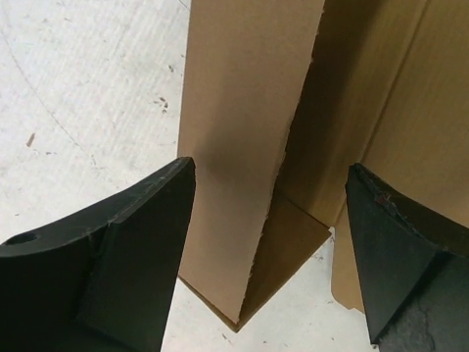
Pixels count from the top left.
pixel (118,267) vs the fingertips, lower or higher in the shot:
lower
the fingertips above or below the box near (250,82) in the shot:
below
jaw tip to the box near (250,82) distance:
40 mm
